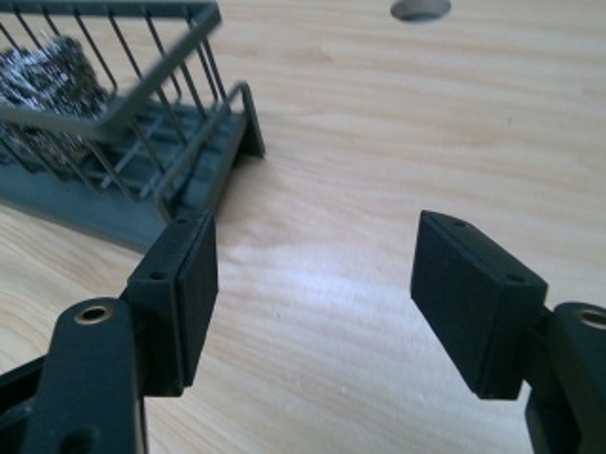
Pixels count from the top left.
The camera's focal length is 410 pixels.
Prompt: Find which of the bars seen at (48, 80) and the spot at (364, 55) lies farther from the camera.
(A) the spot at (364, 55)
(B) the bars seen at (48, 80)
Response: (A) the spot at (364, 55)

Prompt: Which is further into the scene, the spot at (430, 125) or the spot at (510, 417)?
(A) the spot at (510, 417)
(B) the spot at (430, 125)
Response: (B) the spot at (430, 125)

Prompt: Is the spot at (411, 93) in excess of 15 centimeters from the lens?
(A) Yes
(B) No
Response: (A) Yes

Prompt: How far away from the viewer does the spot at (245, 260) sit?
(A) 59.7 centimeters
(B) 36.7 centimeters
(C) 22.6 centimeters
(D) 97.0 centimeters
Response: (C) 22.6 centimeters

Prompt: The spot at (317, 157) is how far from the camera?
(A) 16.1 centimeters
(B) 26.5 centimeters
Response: (B) 26.5 centimeters

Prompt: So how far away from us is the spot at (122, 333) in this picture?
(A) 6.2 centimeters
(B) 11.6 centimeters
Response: (A) 6.2 centimeters

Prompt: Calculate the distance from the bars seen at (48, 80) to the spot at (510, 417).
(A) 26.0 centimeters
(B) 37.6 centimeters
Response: (A) 26.0 centimeters

